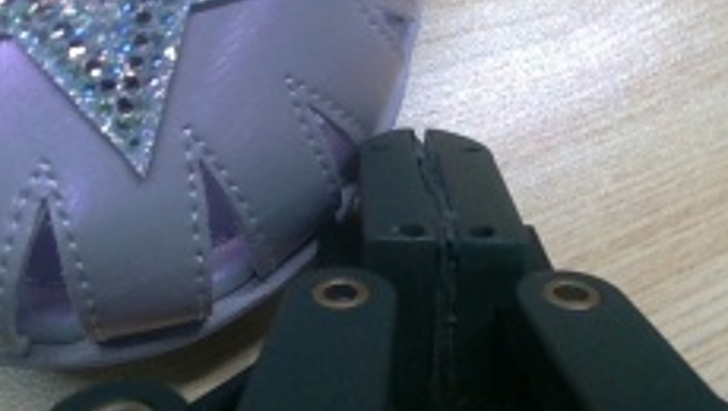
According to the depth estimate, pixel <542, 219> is 5 in from the camera.
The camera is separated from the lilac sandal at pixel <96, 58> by 3 in.
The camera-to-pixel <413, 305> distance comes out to 3 in.
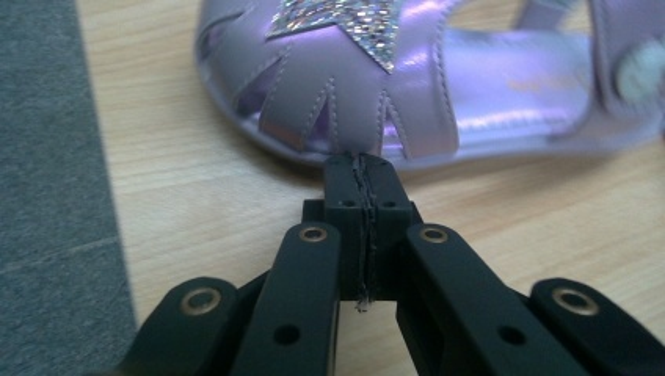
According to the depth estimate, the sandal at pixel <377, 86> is 4 in from the camera.
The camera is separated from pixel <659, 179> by 6 in.
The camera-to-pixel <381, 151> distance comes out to 4 in.
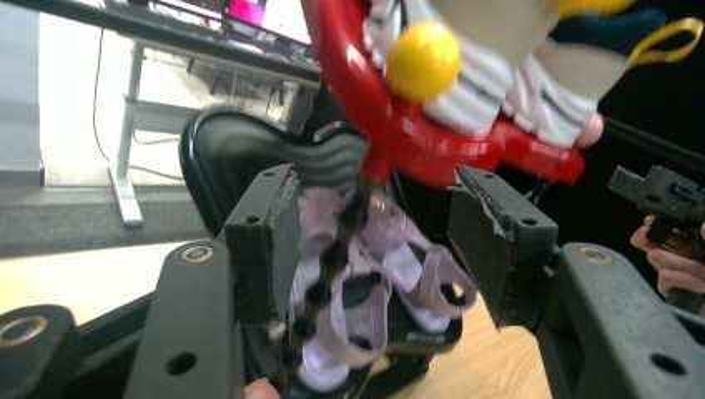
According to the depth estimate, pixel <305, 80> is 47 in from the camera.
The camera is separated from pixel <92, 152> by 68 in.
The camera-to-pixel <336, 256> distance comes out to 8 in.
